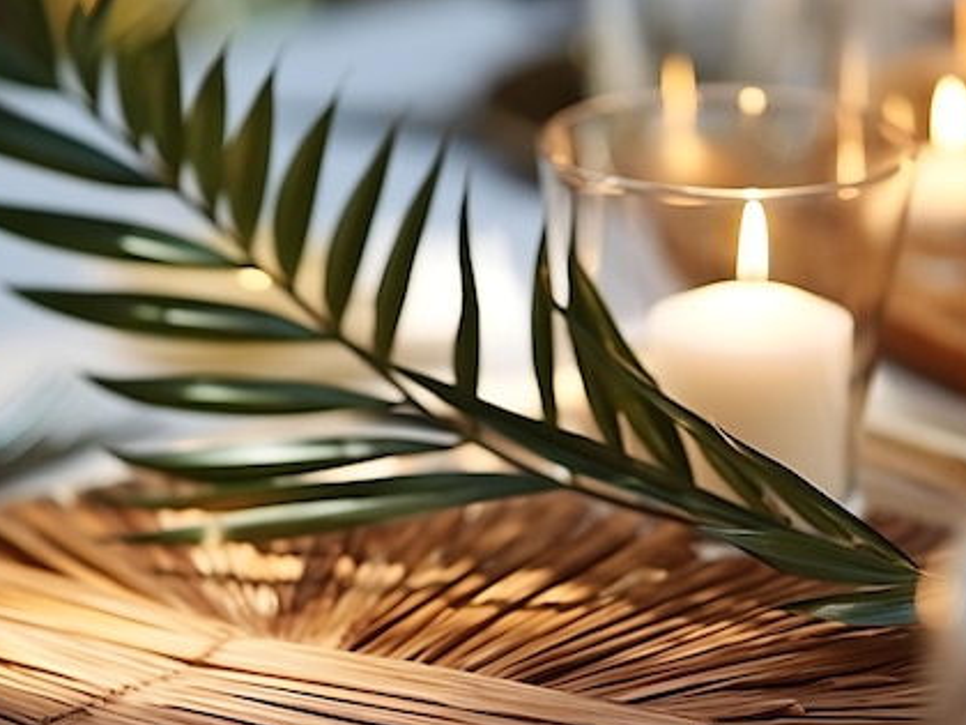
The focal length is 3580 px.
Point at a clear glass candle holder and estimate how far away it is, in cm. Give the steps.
Location: (741, 252)
Opposite edges: (622, 95), (856, 486)
Apparent size = √((856 − 622)² + (486 − 95)²) = 456 px
Physical size ≈ 10.6 cm
Distance from the camera = focal length × physical size ÷ apparent size = 3580 × 10.6 ÷ 456 = 83.2 cm
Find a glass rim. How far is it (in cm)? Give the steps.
Location: (725, 97)
Opposite edges: (537, 143), (918, 143)
Apparent size = 918 − 537 = 381 px
Physical size ≈ 9.2 cm
Distance from the camera = focal length × physical size ÷ apparent size = 3580 × 9.2 ÷ 381 = 86.4 cm
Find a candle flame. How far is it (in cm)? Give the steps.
Location: (753, 242)
Opposite edges: (750, 277), (753, 201)
Apparent size = √((753 − 750)² + (277 − 201)²) = 76 px
Physical size ≈ 1.7 cm
Distance from the camera = focal length × physical size ÷ apparent size = 3580 × 1.7 ÷ 76 = 80.1 cm
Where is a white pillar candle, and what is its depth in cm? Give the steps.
Location: (762, 367)
Opposite edges: (684, 291), (849, 452)
Apparent size = √((849 − 684)² + (452 − 291)²) = 231 px
Physical size ≈ 5.4 cm
Distance from the camera = focal length × physical size ÷ apparent size = 3580 × 5.4 ÷ 231 = 83.7 cm
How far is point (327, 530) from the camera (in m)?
0.796
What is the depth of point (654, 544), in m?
0.812
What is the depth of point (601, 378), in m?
0.768
